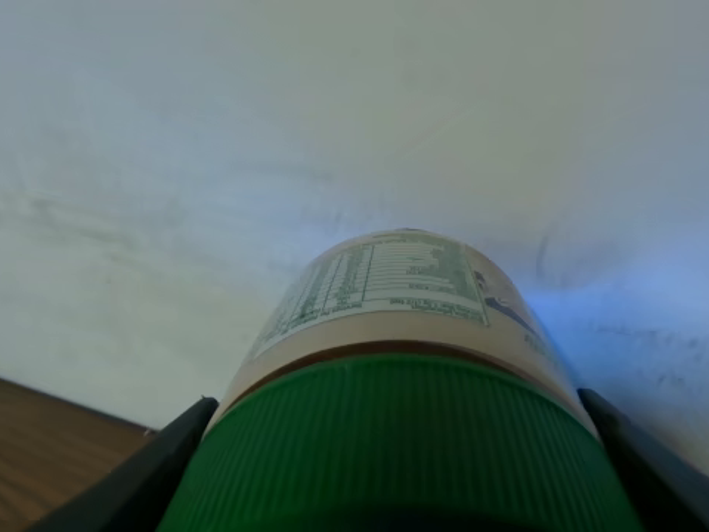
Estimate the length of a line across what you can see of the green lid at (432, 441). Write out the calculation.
Real size ≈ 5.8 cm
Edge pixels: (202, 442), (597, 441)
Size in the image = √((597 − 202)² + (442 − 441)²) = 395 px
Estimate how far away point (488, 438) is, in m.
0.059
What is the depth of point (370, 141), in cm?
12.8
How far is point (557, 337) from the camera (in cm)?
14.4
